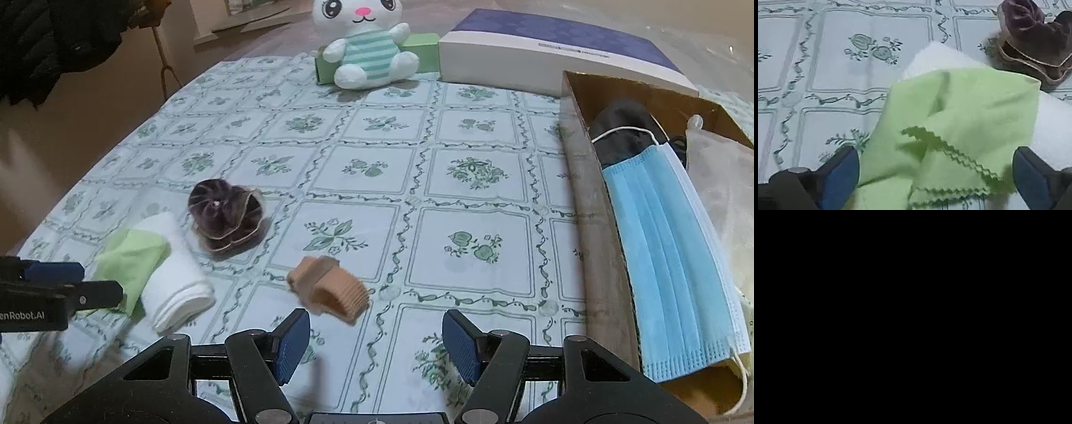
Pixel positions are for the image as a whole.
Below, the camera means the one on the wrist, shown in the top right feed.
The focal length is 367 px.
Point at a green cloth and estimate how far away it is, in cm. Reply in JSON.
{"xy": [947, 136], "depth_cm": 16.3}
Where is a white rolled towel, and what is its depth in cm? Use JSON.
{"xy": [1064, 131], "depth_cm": 18.2}
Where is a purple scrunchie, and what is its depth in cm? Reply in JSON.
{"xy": [1040, 45], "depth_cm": 22.1}
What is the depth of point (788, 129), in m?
0.198
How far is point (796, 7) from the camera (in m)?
0.272
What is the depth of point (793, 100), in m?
0.212
